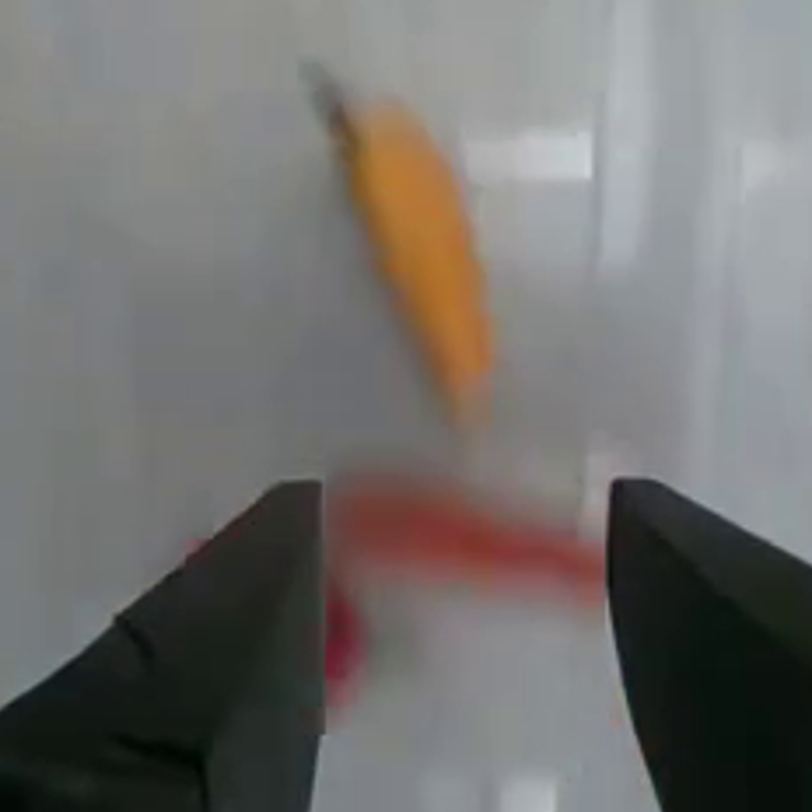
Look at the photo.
Measured along its longest side, the orange carrot stick is about 55 mm.
Along the camera's viewing axis, the orange carrot stick is 197 mm out.
